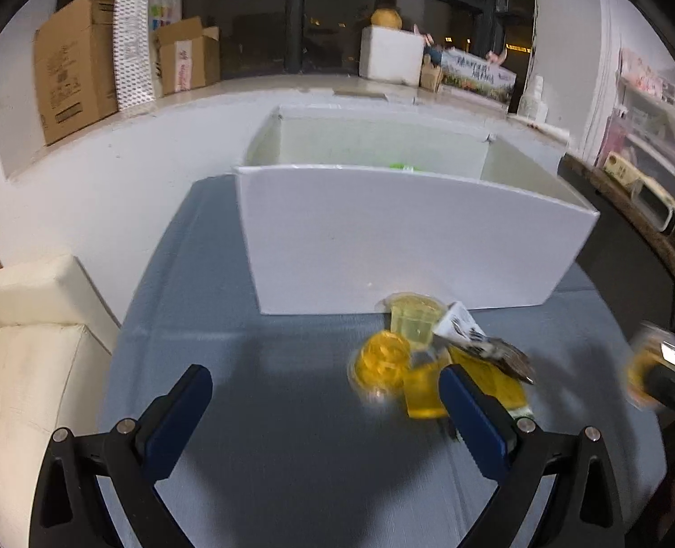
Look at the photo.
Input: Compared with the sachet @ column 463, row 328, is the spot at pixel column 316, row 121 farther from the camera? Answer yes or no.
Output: Yes.
